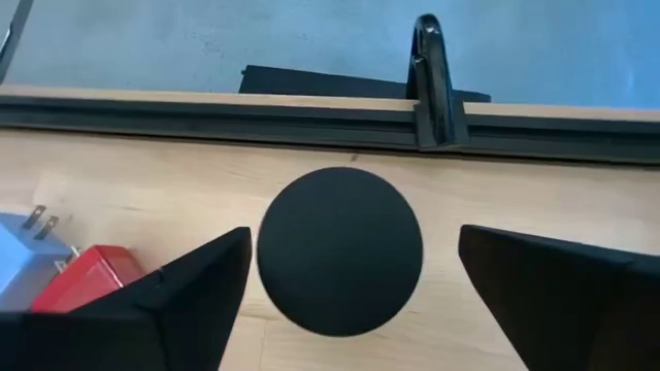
Viewed through the wrist-mounted camera, the red plug block at (104, 269) is displaced vertically from the gripper's boresight by 4.9 centimetres down.
For a straight-on approach to the blue plug block at (33, 248), shift the end effector 17.8 centimetres to the left and 4.5 centimetres down.
